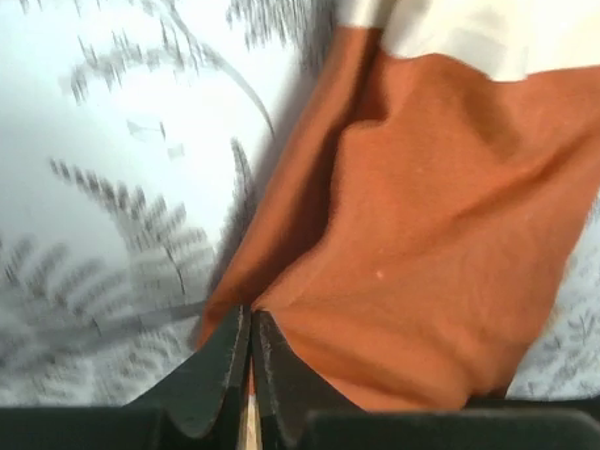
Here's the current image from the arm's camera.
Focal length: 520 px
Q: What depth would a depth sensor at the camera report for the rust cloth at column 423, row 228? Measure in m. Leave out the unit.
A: 0.172
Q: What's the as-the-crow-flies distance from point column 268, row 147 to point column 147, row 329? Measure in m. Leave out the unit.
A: 0.062
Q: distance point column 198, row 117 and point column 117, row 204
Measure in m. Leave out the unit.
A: 0.028
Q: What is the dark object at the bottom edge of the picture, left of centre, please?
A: The gripper's fingers
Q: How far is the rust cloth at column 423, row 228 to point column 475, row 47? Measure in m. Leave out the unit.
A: 0.056
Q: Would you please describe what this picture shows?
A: A dark gripper is over a rust-orange cloth with cream parts, which lies on a white surface with a grey leaf pattern.
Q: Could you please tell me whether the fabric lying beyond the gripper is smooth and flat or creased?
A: Creased and folded
